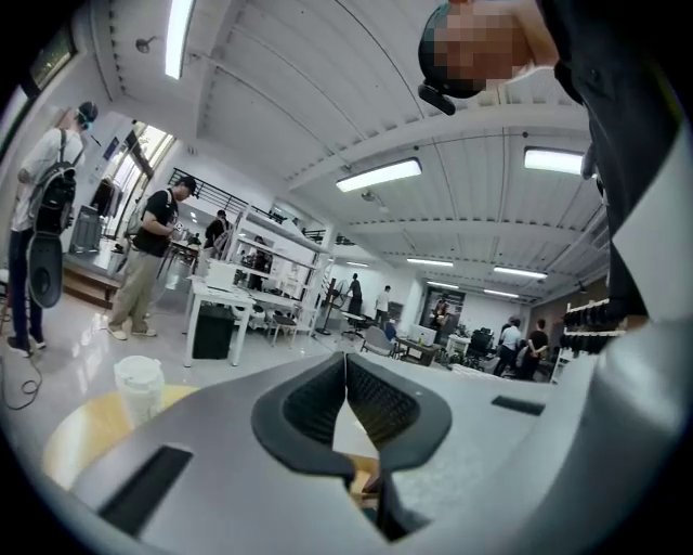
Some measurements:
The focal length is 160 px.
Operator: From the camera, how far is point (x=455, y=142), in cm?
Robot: Maybe 125 centimetres.
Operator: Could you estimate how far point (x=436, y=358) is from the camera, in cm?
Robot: The depth is 373 centimetres.
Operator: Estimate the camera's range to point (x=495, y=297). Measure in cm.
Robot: Close to 410 centimetres.
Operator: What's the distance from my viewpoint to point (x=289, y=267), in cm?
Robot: It's about 616 centimetres away.
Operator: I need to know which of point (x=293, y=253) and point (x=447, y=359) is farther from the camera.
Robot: It would be point (x=293, y=253).
